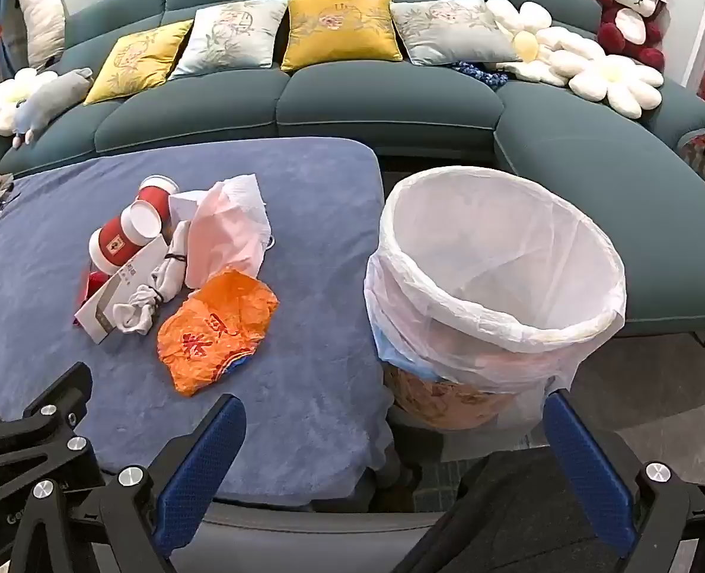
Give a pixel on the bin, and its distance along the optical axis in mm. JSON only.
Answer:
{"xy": [497, 276], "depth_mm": 475}

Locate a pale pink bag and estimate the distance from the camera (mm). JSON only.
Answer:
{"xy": [226, 232], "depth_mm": 360}

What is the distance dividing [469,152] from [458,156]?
0.137ft

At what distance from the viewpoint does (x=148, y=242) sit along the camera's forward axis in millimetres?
382

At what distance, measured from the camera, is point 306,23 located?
112.5 centimetres

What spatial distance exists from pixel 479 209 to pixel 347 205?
6.95 inches

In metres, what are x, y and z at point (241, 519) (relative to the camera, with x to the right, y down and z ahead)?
(-0.091, 0.175, 0.231)

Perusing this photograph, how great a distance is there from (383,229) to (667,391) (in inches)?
39.00

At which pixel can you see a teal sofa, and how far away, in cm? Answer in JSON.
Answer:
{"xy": [389, 104], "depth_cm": 99.2}

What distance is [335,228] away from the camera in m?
0.463

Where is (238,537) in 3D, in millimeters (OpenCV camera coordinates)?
(-91, 185, 219)

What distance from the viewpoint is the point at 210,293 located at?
352 millimetres

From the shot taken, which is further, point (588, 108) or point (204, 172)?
point (588, 108)

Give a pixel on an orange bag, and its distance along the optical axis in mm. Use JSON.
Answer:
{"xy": [214, 330], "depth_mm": 333}

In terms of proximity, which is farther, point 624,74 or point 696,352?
point 624,74

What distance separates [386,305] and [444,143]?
2.947 feet

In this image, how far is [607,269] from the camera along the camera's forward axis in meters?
0.306

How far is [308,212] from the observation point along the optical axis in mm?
486

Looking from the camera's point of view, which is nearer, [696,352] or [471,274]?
[471,274]

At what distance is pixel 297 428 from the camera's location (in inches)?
11.45

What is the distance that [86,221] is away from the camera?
49.9 centimetres
